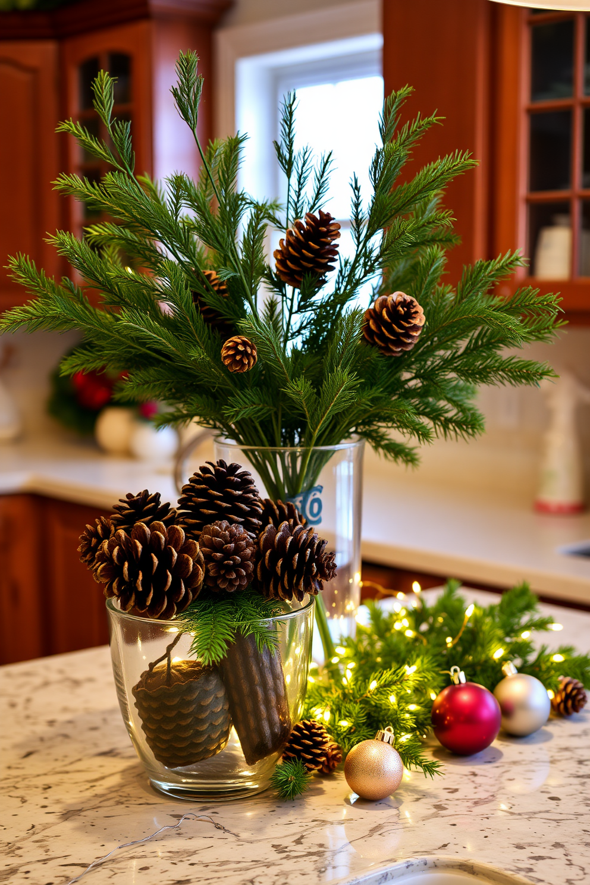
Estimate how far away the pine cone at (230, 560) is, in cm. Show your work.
Endpoints: (227, 520), (227, 591)
Actual span ≈ 5.1 cm
Apparent span = 591 − 520 = 71 px
Focal length ≈ 920 px
Depth = focal length × actual span / apparent span = 920 × 5.1 / 71 = 66.1 cm
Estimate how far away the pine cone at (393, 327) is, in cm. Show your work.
Endpoints: (396, 291), (396, 356)
Actual span ≈ 5.3 cm
Apparent span = 356 − 291 = 65 px
Depth = focal length × actual span / apparent span = 920 × 5.3 / 65 = 75.0 cm
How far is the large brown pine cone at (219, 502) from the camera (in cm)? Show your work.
Endpoints: (177, 509), (261, 509)
Actual span ≈ 6.5 cm
Apparent span = 261 − 177 = 84 px
Depth = focal length × actual span / apparent span = 920 × 6.5 / 84 = 71.2 cm
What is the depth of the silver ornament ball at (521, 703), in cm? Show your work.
Endpoints: (511, 662), (511, 734)
Actual span ≈ 6.5 cm
Apparent span = 734 − 662 = 72 px
Depth = focal length × actual span / apparent span = 920 × 6.5 / 72 = 83.1 cm
